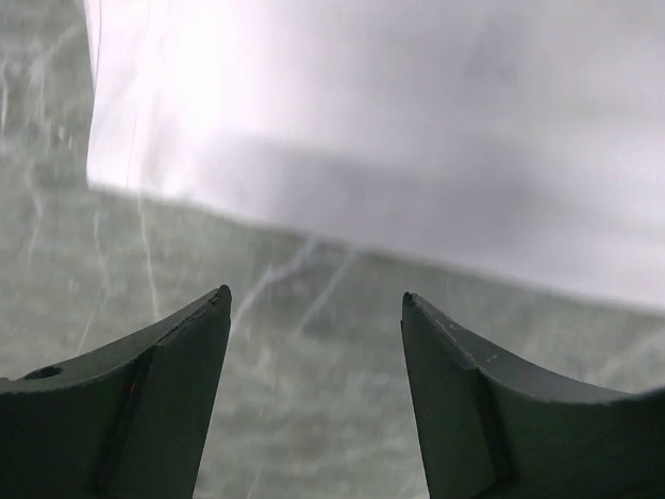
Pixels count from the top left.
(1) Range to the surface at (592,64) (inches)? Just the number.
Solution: 5.8
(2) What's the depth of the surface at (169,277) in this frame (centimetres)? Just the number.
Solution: 20.3
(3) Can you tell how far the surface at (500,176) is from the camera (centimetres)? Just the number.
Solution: 17.1
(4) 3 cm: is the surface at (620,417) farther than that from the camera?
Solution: Yes.
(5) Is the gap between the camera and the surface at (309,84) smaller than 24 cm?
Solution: Yes.
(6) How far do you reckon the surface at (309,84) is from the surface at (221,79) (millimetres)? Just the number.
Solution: 33
